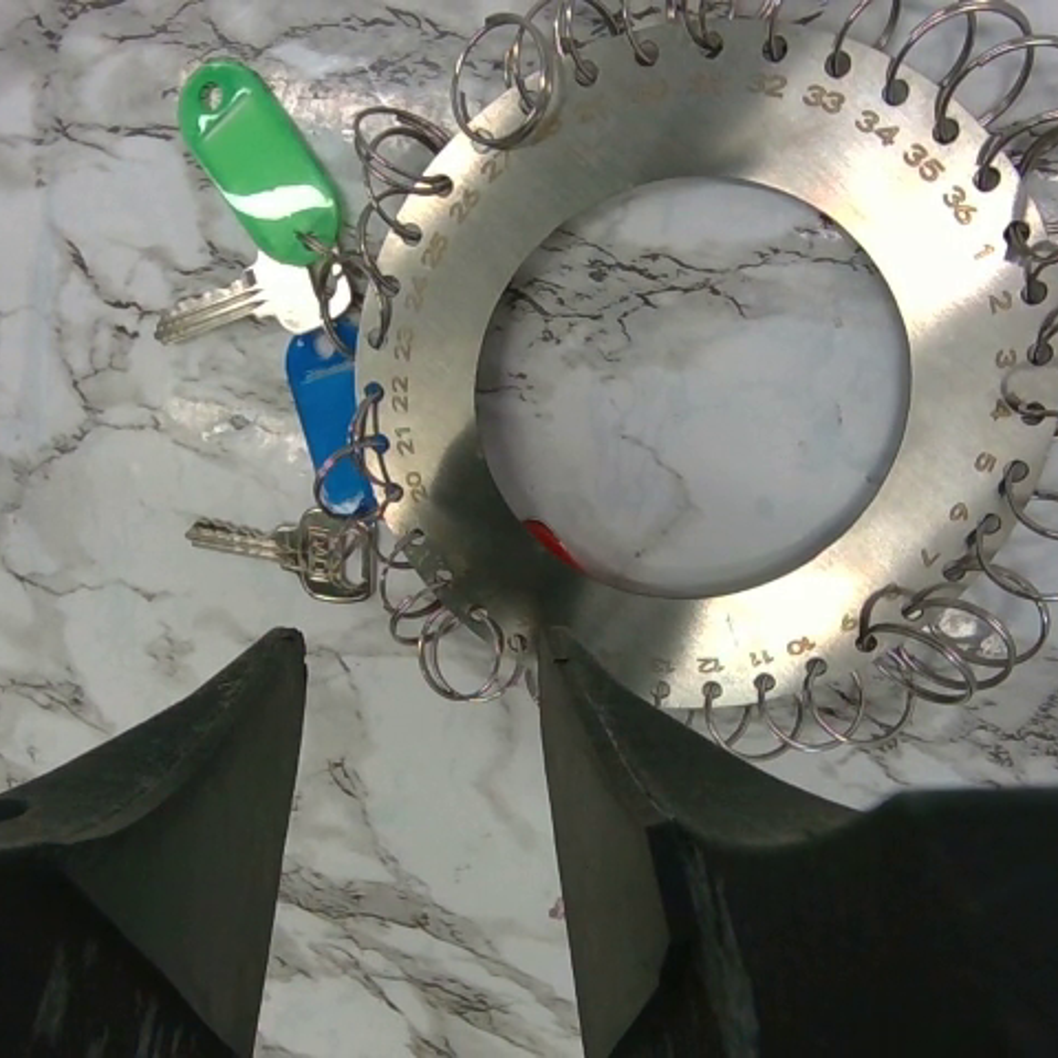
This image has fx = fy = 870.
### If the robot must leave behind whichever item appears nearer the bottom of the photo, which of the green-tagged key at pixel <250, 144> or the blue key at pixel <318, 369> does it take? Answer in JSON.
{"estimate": "the green-tagged key"}

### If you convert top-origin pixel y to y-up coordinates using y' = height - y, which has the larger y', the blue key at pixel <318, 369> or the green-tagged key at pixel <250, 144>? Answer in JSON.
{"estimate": "the green-tagged key"}

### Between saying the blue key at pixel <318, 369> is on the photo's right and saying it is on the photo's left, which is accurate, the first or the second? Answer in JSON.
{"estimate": "the second"}

